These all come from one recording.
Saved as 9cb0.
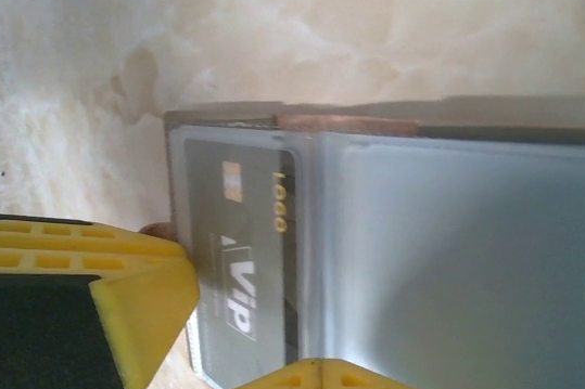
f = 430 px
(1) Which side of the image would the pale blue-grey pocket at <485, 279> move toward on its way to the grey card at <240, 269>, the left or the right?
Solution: left
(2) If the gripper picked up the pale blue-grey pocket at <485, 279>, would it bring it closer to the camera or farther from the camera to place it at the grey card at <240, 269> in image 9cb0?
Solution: farther
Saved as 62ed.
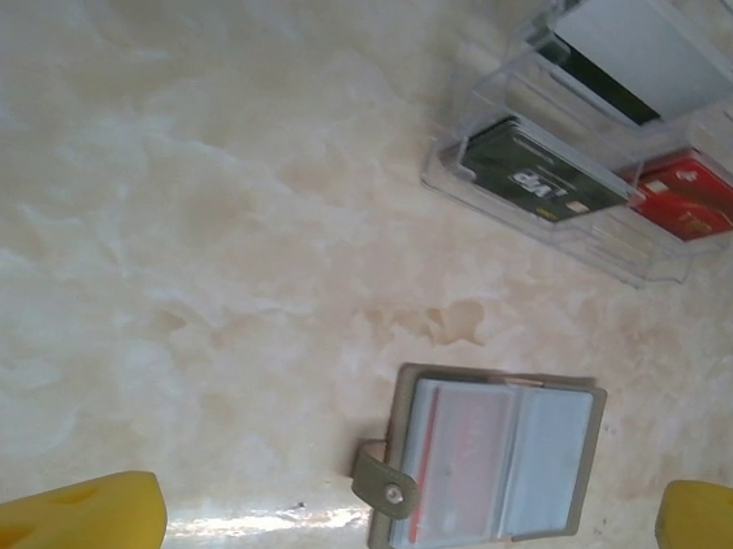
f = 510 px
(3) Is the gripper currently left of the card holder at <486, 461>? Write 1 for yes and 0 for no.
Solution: 1
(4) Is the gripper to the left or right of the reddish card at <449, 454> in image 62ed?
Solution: left
